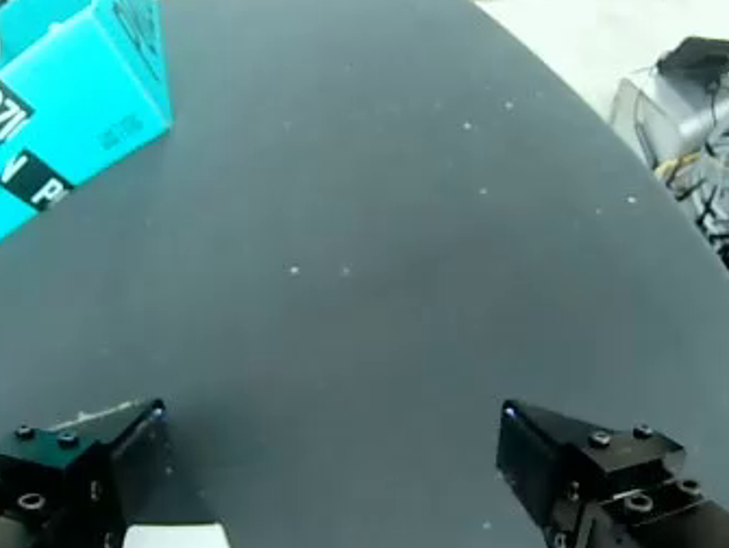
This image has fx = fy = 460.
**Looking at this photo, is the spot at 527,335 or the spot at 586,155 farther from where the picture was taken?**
The spot at 586,155.

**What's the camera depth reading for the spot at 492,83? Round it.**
0.36 meters.

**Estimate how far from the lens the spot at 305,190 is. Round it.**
0.34 meters.

